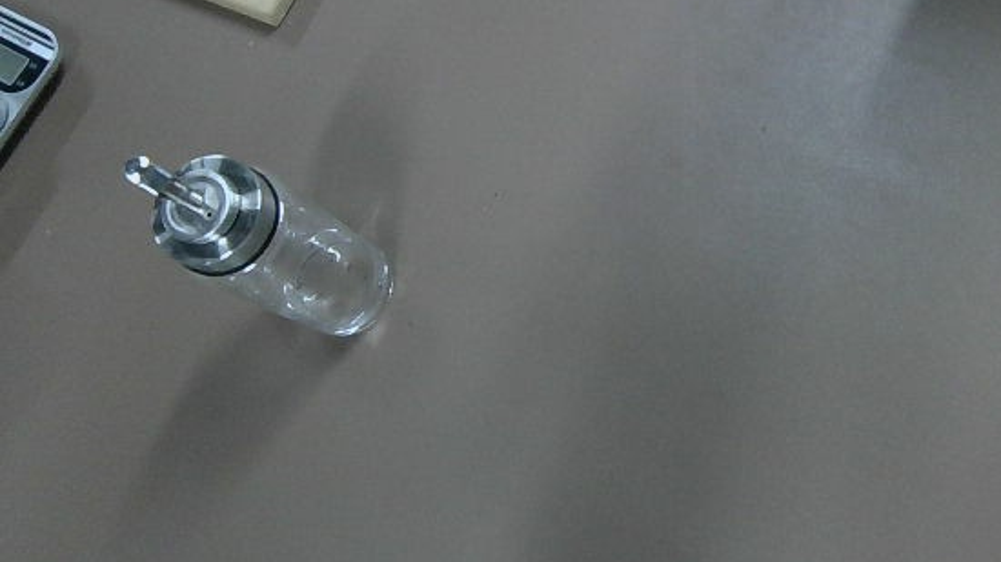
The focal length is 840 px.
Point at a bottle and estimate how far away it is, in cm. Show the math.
Position in the image: (228, 220)
Endpoints: (229, 286), (281, 184)
Size in the image = sqrt((281 - 229)^2 + (286 - 184)^2) = 114 px
Physical size ≈ 5.3 cm
Distance from the camera = focal length * physical size / size in the image = 840 * 5.3 / 114 = 39.1 cm
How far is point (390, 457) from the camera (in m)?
0.49
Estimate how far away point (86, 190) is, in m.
0.56
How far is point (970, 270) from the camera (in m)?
0.49
